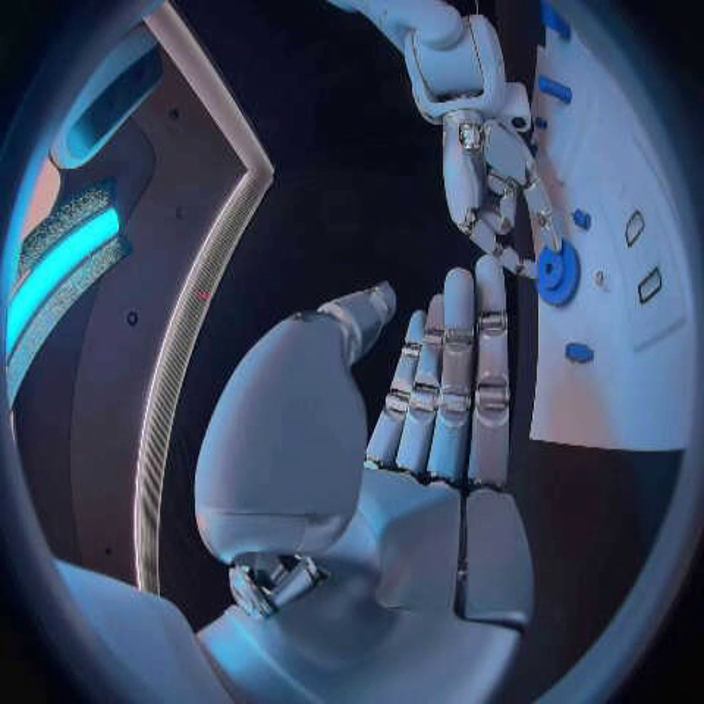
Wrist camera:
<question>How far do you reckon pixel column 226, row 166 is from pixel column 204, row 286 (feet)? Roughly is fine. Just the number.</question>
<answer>4</answer>
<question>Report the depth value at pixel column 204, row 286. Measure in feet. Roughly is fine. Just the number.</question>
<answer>4</answer>
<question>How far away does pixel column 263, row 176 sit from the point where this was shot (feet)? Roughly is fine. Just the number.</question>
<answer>5</answer>
